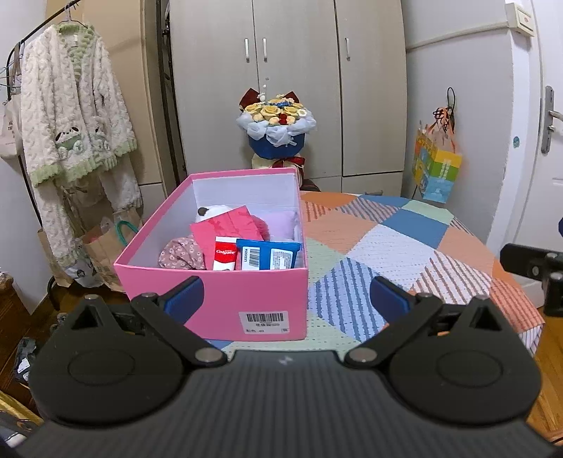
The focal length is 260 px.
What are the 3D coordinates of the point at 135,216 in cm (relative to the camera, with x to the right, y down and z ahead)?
(-73.8, -0.6, 115.7)

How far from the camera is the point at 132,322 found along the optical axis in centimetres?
7.7

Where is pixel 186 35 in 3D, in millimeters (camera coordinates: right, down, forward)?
(-407, -756, 850)

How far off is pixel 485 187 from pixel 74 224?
6.375ft

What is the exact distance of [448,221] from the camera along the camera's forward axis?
505 millimetres

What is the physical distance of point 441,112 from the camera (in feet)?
2.606

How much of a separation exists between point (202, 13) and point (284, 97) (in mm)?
539

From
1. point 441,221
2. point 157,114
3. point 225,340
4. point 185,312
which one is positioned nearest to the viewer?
point 185,312

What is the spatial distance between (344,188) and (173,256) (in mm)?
1033

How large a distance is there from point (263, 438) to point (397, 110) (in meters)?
1.321

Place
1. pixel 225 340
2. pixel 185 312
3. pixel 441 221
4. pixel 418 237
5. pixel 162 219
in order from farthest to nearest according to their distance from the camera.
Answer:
1. pixel 441 221
2. pixel 418 237
3. pixel 162 219
4. pixel 225 340
5. pixel 185 312

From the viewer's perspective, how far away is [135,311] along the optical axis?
3.08 inches

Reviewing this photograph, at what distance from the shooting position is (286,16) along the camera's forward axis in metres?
0.867

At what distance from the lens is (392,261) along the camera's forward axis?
39.9 cm

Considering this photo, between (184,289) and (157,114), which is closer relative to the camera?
(184,289)

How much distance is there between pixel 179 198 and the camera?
17.15 inches

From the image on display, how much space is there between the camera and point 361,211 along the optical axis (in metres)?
0.569

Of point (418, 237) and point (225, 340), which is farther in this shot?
point (418, 237)

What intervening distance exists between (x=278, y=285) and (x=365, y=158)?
43.03 inches

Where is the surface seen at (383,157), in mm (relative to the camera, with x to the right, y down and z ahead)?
(487, -293, 1209)

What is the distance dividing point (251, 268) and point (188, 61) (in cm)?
98.8

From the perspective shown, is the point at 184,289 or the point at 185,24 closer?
the point at 184,289

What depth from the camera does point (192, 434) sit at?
34mm
